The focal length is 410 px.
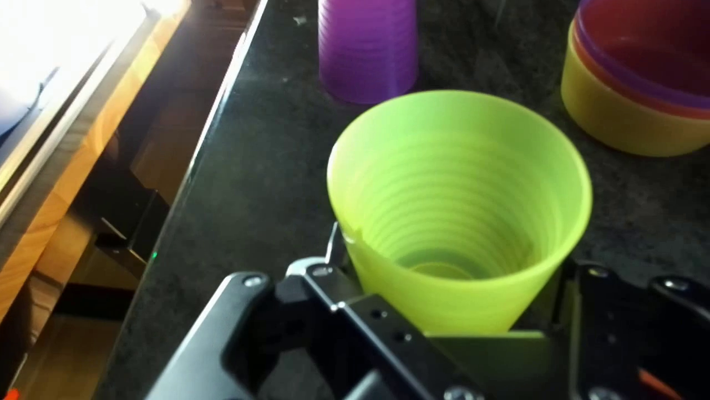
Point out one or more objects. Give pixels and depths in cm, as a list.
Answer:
- dark counter (255,178): 26.7 cm

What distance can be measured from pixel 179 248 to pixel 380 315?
18.4 centimetres

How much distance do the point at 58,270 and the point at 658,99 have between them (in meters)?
0.546

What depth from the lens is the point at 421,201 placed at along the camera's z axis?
17.4 cm

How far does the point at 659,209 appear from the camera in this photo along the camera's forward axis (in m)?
0.248

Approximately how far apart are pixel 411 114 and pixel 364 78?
144 mm

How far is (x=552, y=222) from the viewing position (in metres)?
0.135

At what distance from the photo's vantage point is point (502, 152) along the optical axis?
151 millimetres

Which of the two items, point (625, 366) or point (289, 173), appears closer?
point (625, 366)

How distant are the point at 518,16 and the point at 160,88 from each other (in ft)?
1.584

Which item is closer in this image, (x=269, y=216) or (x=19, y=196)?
(x=269, y=216)

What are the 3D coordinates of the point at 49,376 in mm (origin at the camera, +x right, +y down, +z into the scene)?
(-755, 427, 997)

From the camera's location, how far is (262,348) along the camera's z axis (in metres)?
0.110

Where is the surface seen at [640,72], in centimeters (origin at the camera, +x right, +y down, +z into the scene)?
(19.8, -9.1, 28.6)

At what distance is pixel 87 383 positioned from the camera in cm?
101.7

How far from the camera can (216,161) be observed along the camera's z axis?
27.5 centimetres

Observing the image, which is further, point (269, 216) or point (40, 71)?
point (40, 71)

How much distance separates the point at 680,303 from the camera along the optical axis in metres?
0.106
